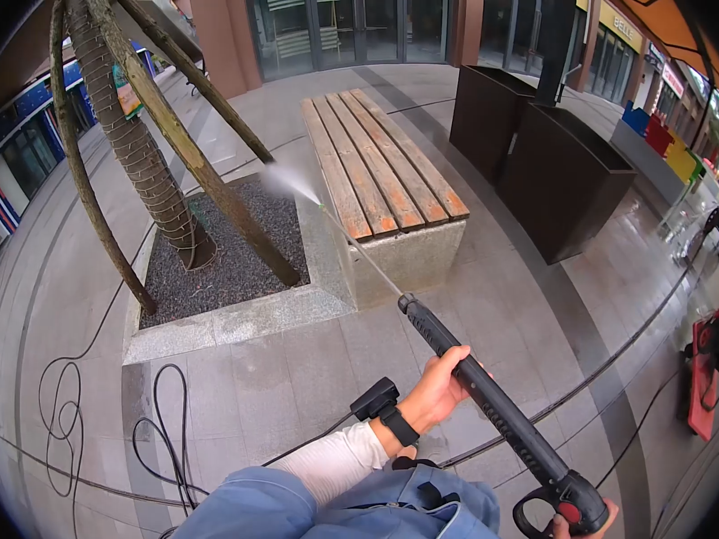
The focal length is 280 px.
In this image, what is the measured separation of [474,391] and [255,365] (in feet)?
4.086

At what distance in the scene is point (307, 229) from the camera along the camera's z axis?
1751 mm

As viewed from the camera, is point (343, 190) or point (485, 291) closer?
point (343, 190)

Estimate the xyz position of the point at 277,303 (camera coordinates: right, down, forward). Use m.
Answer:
(-0.445, 0.184, 1.446)

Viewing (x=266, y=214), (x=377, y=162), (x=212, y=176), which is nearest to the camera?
(x=212, y=176)

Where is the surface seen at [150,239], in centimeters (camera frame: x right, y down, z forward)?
(-176.1, -26.2, 183.6)

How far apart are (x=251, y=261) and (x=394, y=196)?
1079 mm

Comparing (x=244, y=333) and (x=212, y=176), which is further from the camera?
(x=244, y=333)

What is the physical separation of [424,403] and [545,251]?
72.79 inches

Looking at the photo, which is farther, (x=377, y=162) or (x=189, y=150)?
(x=377, y=162)

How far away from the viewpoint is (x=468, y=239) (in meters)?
1.702

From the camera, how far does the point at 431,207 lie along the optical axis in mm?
1046

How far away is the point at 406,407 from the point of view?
318 mm

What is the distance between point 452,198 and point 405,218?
24.1 centimetres

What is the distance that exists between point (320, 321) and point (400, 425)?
1137 mm

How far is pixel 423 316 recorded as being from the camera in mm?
426

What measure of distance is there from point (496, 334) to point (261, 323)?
4.180 feet

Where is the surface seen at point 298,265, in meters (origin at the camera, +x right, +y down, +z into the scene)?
(-0.367, -0.024, 1.633)

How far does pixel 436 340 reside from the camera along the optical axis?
0.392m

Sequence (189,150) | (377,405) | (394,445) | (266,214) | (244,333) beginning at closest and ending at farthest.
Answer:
(394,445), (377,405), (189,150), (244,333), (266,214)

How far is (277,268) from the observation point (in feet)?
4.757

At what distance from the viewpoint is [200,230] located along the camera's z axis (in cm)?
153.5

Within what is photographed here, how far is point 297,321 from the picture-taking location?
4.661 feet
